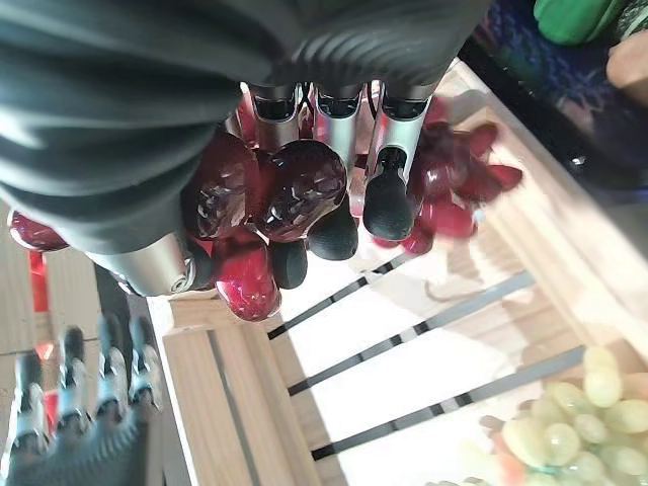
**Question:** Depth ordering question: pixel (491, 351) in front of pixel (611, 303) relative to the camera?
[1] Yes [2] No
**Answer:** [2] No

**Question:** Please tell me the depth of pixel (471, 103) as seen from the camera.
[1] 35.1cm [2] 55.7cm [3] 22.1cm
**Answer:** [3] 22.1cm

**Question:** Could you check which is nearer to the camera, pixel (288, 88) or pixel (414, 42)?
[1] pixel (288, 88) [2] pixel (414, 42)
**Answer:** [2] pixel (414, 42)

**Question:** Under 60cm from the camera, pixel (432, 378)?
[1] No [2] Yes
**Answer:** [2] Yes

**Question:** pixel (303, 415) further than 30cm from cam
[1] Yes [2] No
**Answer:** [1] Yes

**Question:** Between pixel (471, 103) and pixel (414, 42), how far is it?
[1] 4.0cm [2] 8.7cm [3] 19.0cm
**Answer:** [3] 19.0cm

